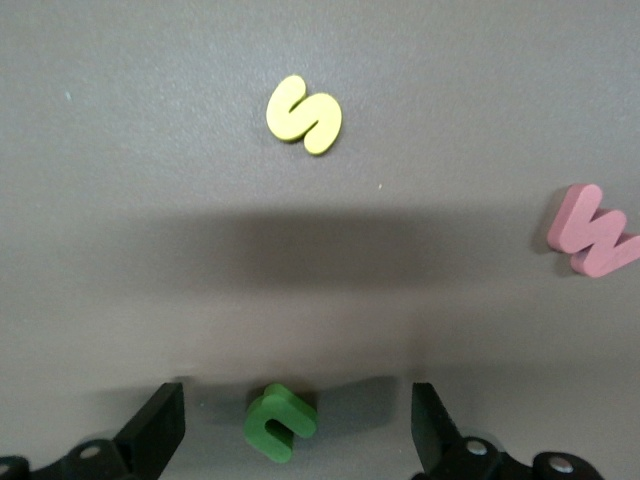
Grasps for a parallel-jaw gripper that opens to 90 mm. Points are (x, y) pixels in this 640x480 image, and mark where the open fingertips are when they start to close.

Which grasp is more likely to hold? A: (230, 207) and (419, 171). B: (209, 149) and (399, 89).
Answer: B

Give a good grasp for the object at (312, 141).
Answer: [[278, 176], [329, 60]]

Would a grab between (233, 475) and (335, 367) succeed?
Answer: Yes

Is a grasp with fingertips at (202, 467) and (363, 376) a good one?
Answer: Yes

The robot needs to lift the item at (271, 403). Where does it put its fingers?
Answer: [[231, 383], [322, 452]]

